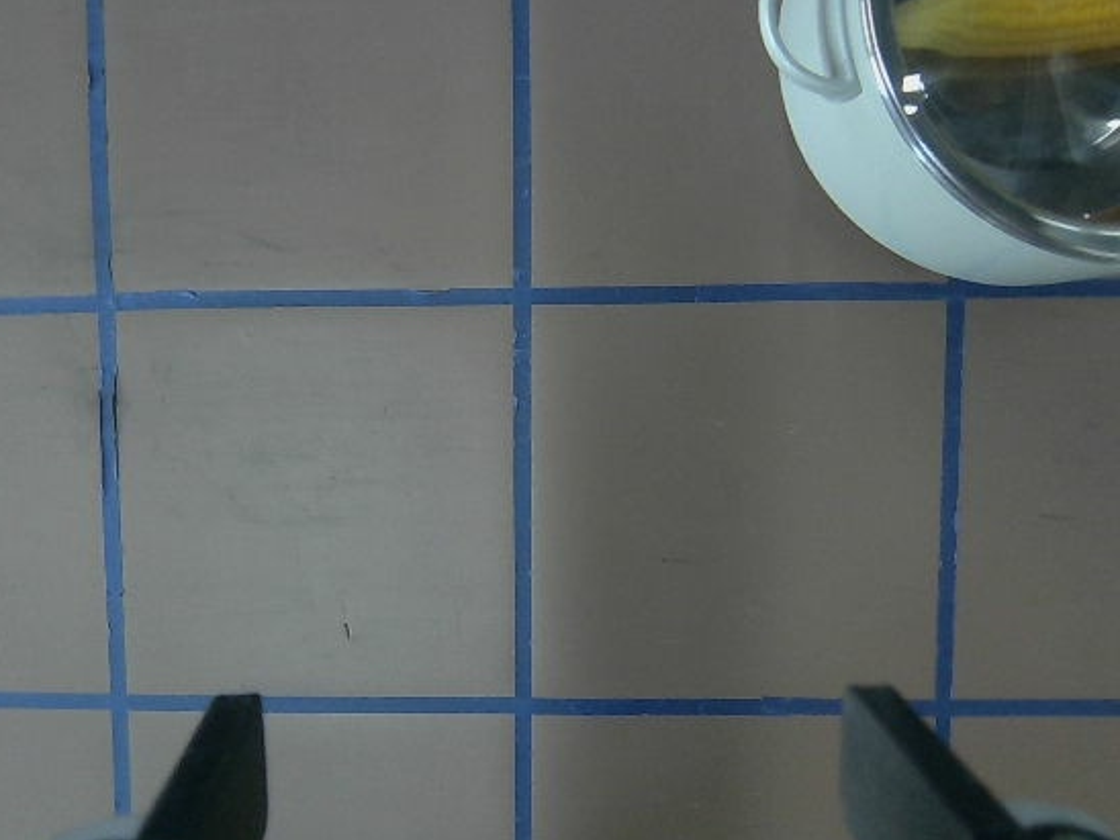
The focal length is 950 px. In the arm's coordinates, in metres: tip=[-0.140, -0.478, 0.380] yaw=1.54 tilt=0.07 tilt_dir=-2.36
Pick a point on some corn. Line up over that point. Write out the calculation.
Corn: pixel (1041, 3)
Where the gripper would land: (529, 436)
Gap right in the image ≈ 0.231 m
Gap up in the image ≈ 0.207 m
Image right, in the arm's axes = (cos(yaw), sin(yaw)) = (cos(1.54), sin(1.54)) = (0.031, 1.000)
Image up, in the arm's axes = (-sin(yaw), cos(yaw)) = (-1.000, 0.031)
Move = gap right × image right + gap up × image up = 0.231 × (0.031, 1.000) + 0.207 × (-1.000, 0.031) = (-0.200, 0.237) m
New position = tip + move = (-0.140, -0.478) + (-0.200, 0.237) = (-0.340, -0.241) m
Distance to move = √((-0.200)² + 0.237²) = 0.310 m
Lined up to begin with (within 0.02 m)? 0.310 ≥ 0.02, so no
